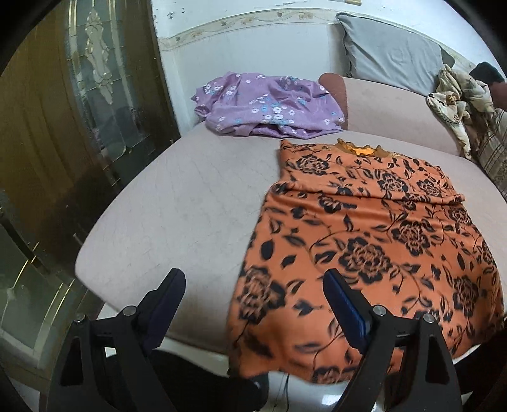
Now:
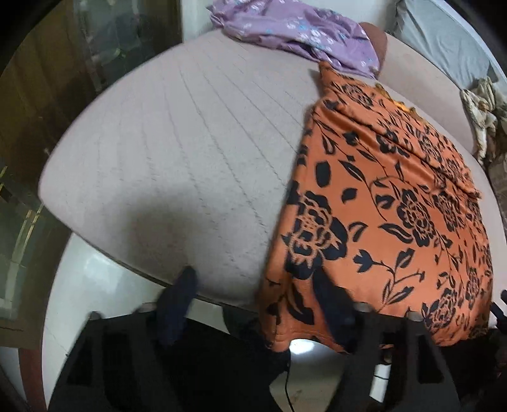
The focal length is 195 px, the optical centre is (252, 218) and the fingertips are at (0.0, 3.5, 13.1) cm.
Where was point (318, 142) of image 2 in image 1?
[265, 226]
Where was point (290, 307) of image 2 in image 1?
[248, 343]
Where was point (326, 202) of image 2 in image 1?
[267, 271]
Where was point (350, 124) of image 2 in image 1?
[296, 201]
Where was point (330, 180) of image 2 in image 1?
[273, 254]
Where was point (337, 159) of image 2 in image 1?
[281, 235]
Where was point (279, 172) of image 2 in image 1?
[237, 255]
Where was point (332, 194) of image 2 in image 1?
[273, 264]
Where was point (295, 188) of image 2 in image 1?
[244, 266]
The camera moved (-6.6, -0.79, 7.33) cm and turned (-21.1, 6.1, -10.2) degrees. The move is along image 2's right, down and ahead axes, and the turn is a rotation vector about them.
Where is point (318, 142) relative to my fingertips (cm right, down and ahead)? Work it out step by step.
Same point in image 1: (265, 226)
Lens distortion: too large to triangulate
Estimated depth ≈ 17.0 cm
Right of the camera ≈ 6.3 cm
Down from the camera ≈ -7.3 cm
From the fingertips = (right, down, depth) - fingertips = (6.3, -7.3, 17.0) - (0.0, 3.5, 13.1) = (6.3, -10.8, 3.9) cm
Between the fingers? no
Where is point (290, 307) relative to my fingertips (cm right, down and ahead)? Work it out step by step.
Same point in image 1: (248, 343)
Lens distortion: too large to triangulate
Estimated depth ≈ 11.4 cm
Right of the camera ≈ 2.4 cm
Down from the camera ≈ 5.7 cm
From the fingertips = (right, down, depth) - fingertips = (2.4, 5.7, 11.4) - (0.0, 3.5, 13.1) = (2.4, 2.2, -1.7) cm
Between the fingers? maybe
